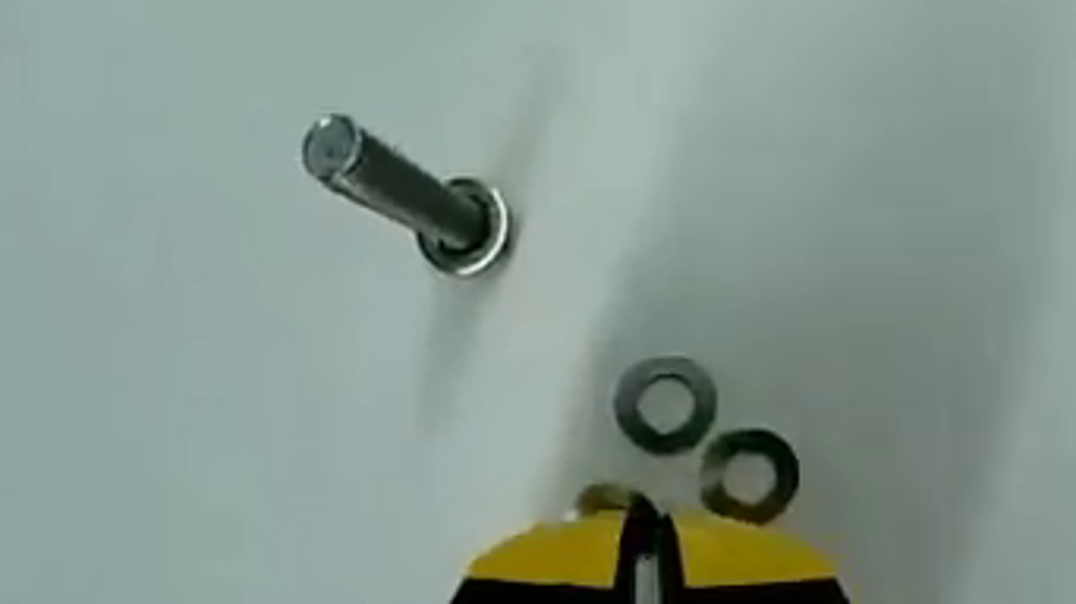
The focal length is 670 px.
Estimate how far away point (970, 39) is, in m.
0.139
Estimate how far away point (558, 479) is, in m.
0.127
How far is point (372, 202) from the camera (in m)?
0.091
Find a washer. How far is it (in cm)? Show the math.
Location: (662, 441)
Edges: (615, 405), (715, 405)
Apparent span = 715 - 615 = 100 px
Real span ≈ 2.0 cm
Depth = focal length * real span / apparent span = 670 * 2.0 / 100 = 13.4 cm
